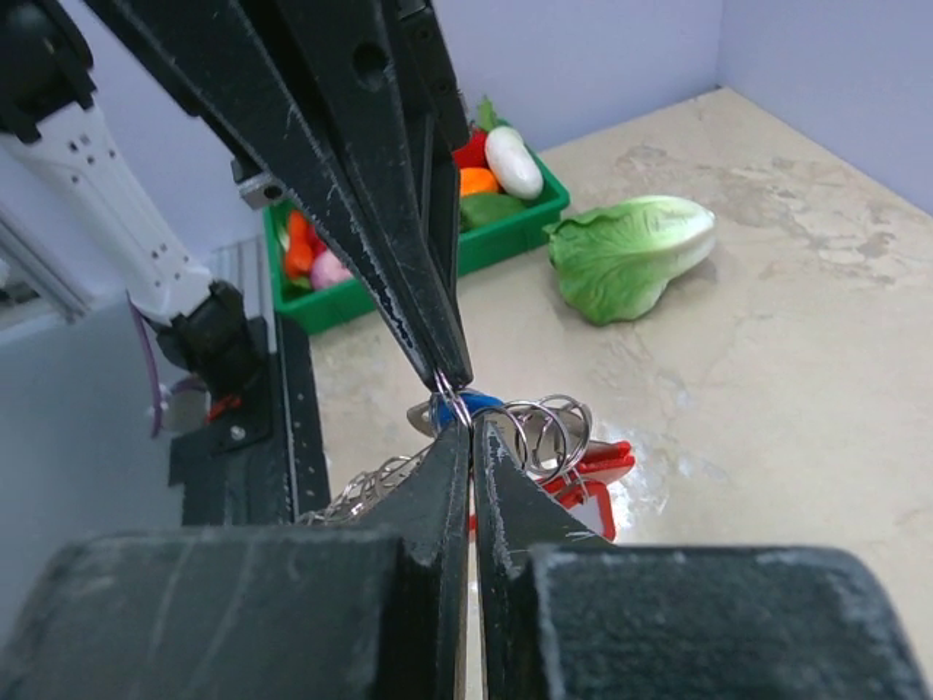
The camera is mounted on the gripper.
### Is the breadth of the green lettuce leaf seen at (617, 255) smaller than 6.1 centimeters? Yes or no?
no

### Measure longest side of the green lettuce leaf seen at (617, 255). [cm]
16.3 centimeters

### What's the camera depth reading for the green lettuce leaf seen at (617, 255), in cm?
57.9 centimeters

